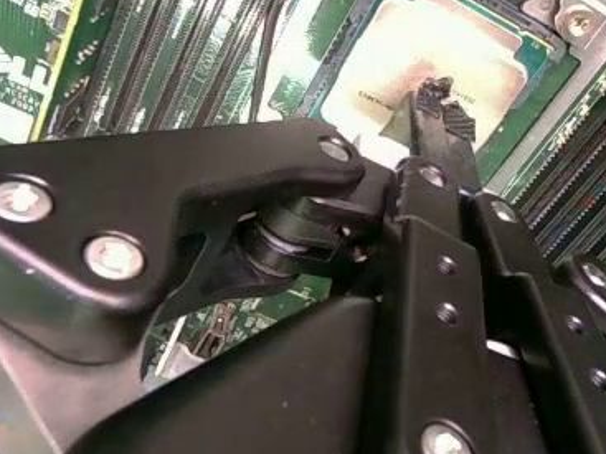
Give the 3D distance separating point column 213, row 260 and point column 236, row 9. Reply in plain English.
Looks like 0.078 metres.
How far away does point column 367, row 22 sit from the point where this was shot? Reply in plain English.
0.154 metres.
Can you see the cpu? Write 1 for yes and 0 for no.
1
